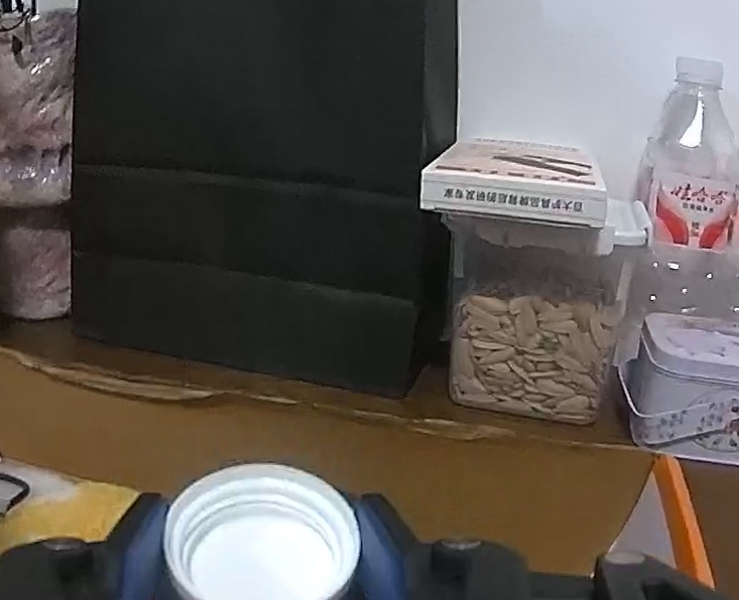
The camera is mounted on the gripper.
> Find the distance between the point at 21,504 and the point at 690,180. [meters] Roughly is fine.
My estimate is 0.42 m.
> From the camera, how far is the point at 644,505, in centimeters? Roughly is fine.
I'd say 26 cm.
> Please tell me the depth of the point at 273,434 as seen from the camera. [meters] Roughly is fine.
Roughly 0.30 m.
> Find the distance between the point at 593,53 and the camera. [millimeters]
Looks like 489 mm.
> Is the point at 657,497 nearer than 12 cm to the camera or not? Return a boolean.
false
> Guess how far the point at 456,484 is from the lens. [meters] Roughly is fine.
Its depth is about 0.29 m.
